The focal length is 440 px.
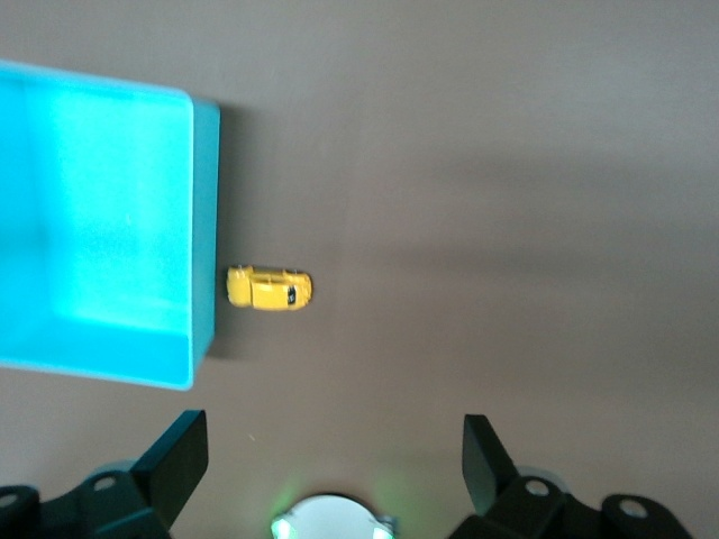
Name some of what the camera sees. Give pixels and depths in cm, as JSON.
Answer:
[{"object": "car", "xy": [270, 288], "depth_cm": 53.1}]

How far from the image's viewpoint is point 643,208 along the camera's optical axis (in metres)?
0.510

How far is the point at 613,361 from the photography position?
1.919 feet

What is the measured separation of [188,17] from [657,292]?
0.638 meters

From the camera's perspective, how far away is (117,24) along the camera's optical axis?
1.501ft

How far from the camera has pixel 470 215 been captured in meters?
0.520

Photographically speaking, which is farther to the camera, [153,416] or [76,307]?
[153,416]

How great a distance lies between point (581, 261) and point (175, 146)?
50.6 centimetres

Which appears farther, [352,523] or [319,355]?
[352,523]

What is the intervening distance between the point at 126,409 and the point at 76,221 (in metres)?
0.285

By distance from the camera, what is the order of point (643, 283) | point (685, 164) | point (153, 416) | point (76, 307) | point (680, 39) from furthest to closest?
point (153, 416) → point (76, 307) → point (643, 283) → point (685, 164) → point (680, 39)

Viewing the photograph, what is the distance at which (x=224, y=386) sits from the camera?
620mm

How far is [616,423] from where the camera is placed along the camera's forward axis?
0.622m

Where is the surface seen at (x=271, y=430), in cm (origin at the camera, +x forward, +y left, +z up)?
(64.6, 13.6, -23.3)

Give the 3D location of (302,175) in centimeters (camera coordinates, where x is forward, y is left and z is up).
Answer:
(51.0, 7.1, 11.5)

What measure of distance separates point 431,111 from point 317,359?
0.349 m

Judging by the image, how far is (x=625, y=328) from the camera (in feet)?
1.861

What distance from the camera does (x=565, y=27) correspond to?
44.7 centimetres
